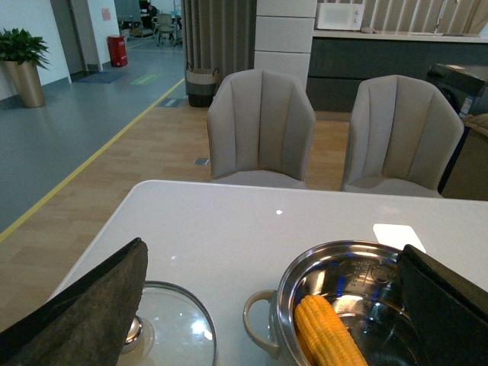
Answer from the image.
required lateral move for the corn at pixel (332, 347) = right
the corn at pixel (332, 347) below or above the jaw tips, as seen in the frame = below
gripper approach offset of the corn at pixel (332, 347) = 111 millimetres
